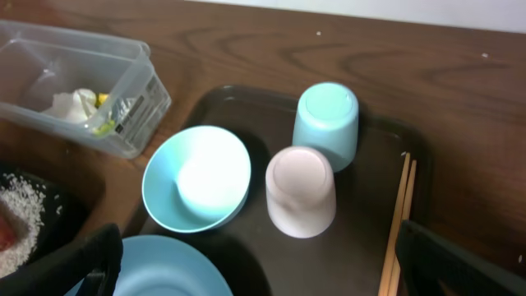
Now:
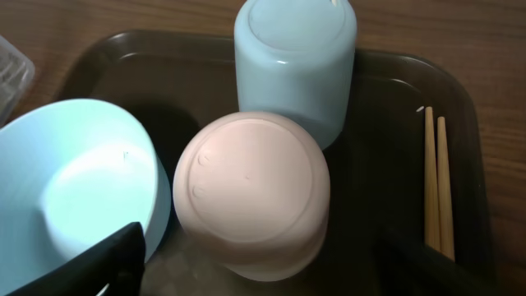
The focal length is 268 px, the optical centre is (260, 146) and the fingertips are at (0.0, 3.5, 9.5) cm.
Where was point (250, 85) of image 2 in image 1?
[302, 132]
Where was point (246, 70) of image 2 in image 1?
[301, 125]
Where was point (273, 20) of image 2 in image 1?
[317, 104]
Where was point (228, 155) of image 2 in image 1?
[291, 164]
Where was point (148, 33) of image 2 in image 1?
[241, 87]
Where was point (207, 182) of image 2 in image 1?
[281, 174]
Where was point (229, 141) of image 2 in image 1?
[292, 159]
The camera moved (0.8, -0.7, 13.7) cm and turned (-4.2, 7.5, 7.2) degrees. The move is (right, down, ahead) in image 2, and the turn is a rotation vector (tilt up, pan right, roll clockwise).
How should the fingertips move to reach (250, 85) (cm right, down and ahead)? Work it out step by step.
In image 1: (302, 132)
Lens distortion: small, but the point shifts too little to triangulate reliably
Depth ~ 13.3 cm
Right of the camera = (x - centre x) * depth / focal length = (250 - 260) * 13.3 / 268 = -0.5 cm
Down from the camera = (y - centre y) * depth / focal length = (85 - 146) * 13.3 / 268 = -3.0 cm
From the fingertips = (right, down, depth) - fingertips = (-0.5, -3.0, 13.3) - (0.0, 3.5, 9.5) = (-0.5, -6.5, 3.8) cm
Is that point where the fingertips would close? no
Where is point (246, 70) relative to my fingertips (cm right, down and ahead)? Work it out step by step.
In image 1: (301, 125)
Lens distortion: small
Corrected for the turn = (301, 125) rotated by (4.2, -7.5, -7.2) degrees = (262, 103)
Shift in y = 103 - 70 = 33 px
Pixels from centre = 103 - 146 = -43 px
Depth = (focal length * move down - pixels from centre * move ahead) / shift = (268 * (-0.7) - (-43) * 13.7) / 33 = (-187.6 - (-589.1)) / 33 = 401.5 / 33 = 12.2 cm
Right of the camera = (x - centre x) * depth / focal length = (246 - 260) * 12.2 / 268 = -0.6 cm
Down from the camera = (y - centre y) * depth / focal length = (70 - 146) * 12.2 / 268 = -3.5 cm
From the fingertips = (right, down, depth) - fingertips = (-0.6, -3.5, 12.2) - (0.0, 3.5, 9.5) = (-0.6, -7.0, 2.7) cm
Is that point where the fingertips would close? no
